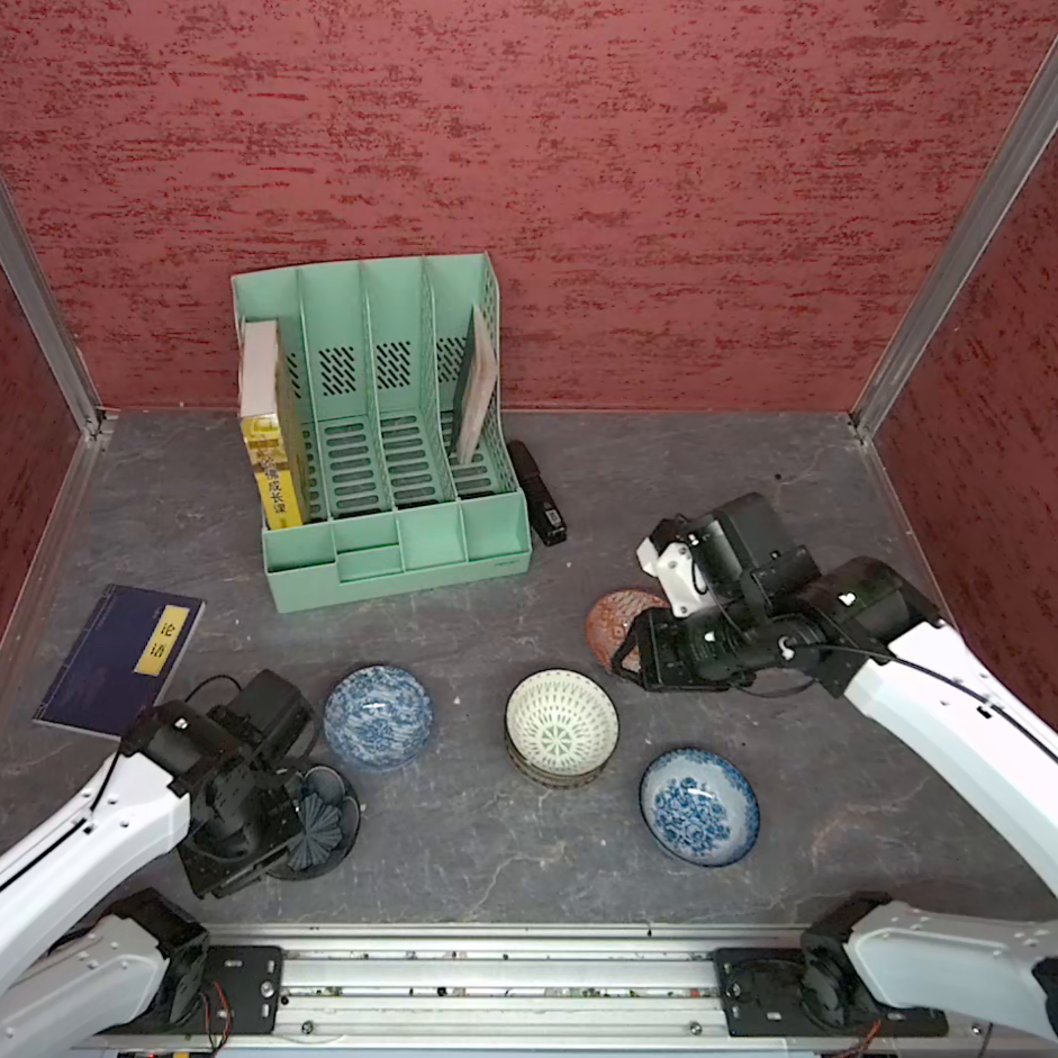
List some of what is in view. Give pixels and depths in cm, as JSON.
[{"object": "dark flower pattern bowl", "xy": [325, 802], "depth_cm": 84.4}, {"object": "pink striped bowl", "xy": [585, 778], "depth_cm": 81.7}, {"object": "green triangle pattern bowl", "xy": [561, 721], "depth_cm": 88.4}, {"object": "dark blue notebook", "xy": [128, 654], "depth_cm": 97.2}, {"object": "green plastic file organizer", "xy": [372, 353], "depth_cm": 115.4}, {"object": "aluminium base rail", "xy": [338, 994], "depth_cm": 76.8}]
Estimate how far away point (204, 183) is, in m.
0.983
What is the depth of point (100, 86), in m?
0.888
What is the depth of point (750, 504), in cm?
58.9
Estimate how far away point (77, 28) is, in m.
0.845
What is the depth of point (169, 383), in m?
1.231
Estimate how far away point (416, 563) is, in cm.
101.8
